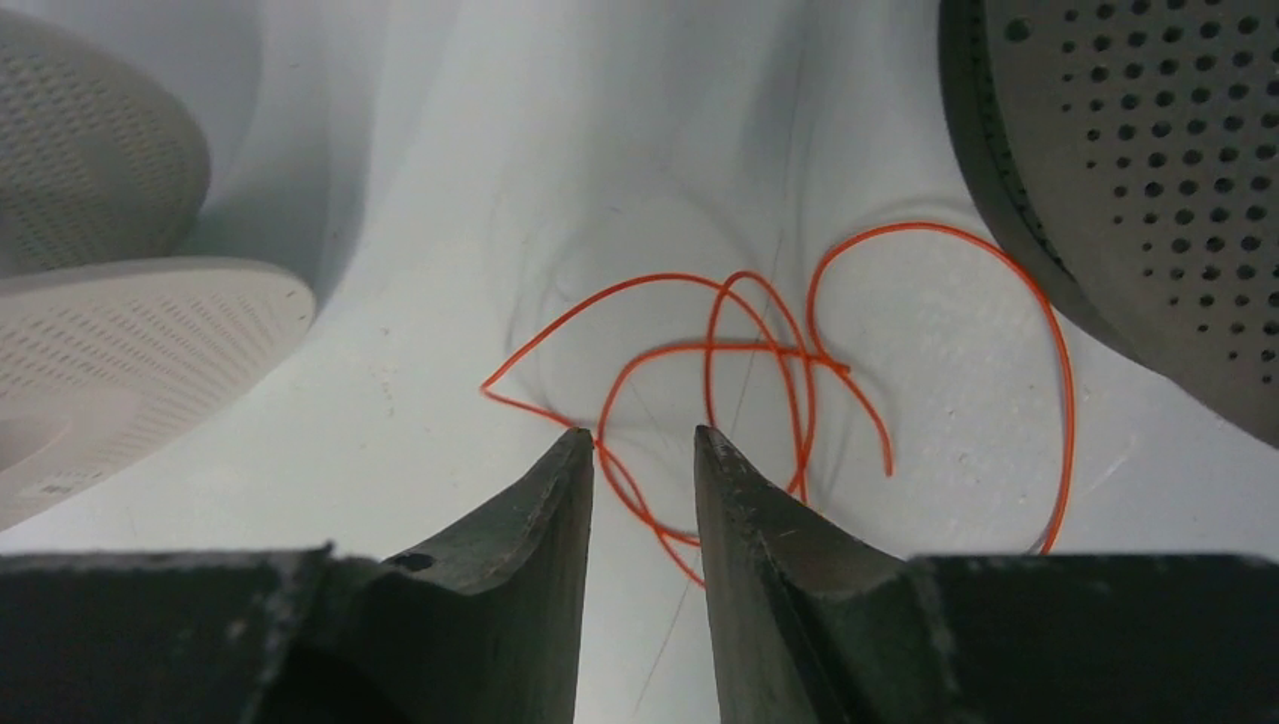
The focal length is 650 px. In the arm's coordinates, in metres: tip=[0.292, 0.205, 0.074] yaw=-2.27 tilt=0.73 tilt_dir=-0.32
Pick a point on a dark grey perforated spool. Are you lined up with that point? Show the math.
Dark grey perforated spool: at (1125, 106)
Spot straight below the gripper: (704, 380)
Offset right in the picture ≈ 0.085 m
Offset up in the picture ≈ 0.067 m
Picture right, in the arm's axes = (cos(yaw), sin(yaw)) = (cos(-2.27), sin(-2.27)) = (-0.644, -0.765)
Picture up, in the arm's axes = (-sin(yaw), cos(yaw)) = (0.765, -0.644)
Move = offset right × picture right + offset up × picture up = 0.085 × (-0.644, -0.765) + 0.067 × (0.765, -0.644) = (-0.003, -0.108) m
Goal = tip + move = (0.292, 0.205) + (-0.003, -0.108) = (0.289, 0.097) m
Distance to move = √((-0.003)² + (-0.108)²) = 0.108 m
Lined up (within 0.02 m)? 0.108 ≥ 0.02, so no
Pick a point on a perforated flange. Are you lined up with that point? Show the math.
Perforated flange: at (139, 340)
Spot straight below the gripper: (704, 380)
Offset right in the picture ≈ -0.121 m
Offset up in the picture ≈ 0.021 m
Picture right, in the arm's axes = (cos(yaw), sin(yaw)) = (cos(-2.27), sin(-2.27)) = (-0.644, -0.765)
Picture up, in the arm's axes = (-sin(yaw), cos(yaw)) = (0.765, -0.644)
Move = offset right × picture right + offset up × picture up = -0.121 × (-0.644, -0.765) + 0.021 × (0.765, -0.644) = (0.094, 0.079) m
Goal = tip + move = (0.292, 0.205) + (0.094, 0.079) = (0.386, 0.284) m
Distance to move = √(0.094² + 0.079²) = 0.123 m
Lined up (within 0.02 m)? 0.123 ≥ 0.02, so no
